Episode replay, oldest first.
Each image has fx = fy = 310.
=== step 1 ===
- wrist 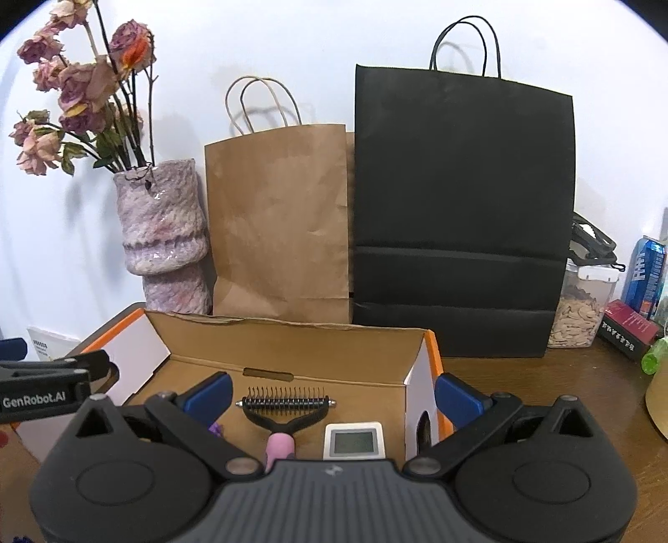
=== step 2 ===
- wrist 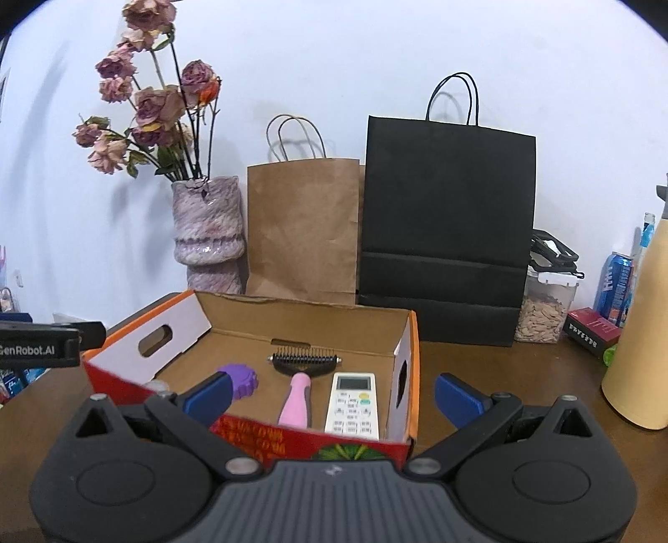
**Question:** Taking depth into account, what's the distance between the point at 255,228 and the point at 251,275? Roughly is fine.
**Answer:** 89 mm

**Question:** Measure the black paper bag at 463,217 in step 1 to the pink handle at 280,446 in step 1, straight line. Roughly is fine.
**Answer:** 275 mm

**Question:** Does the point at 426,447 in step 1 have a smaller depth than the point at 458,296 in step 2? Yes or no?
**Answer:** Yes

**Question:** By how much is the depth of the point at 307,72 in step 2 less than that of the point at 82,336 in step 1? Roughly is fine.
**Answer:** 202 mm

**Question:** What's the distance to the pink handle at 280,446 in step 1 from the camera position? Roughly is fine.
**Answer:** 215 mm

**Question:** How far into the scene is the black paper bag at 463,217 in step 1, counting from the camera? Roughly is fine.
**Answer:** 295 mm

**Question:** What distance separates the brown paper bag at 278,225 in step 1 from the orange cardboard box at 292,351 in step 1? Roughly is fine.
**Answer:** 159 mm

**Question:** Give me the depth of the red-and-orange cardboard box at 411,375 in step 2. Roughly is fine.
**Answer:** 264 mm

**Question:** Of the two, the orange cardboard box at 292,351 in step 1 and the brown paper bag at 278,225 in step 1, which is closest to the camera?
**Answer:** The orange cardboard box

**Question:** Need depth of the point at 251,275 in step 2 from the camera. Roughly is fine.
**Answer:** 562 mm

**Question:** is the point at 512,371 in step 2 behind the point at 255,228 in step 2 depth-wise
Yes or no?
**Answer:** No

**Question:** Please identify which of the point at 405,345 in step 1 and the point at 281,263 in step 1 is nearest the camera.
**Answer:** The point at 405,345 in step 1

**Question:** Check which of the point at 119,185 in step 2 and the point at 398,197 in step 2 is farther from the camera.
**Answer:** The point at 119,185 in step 2

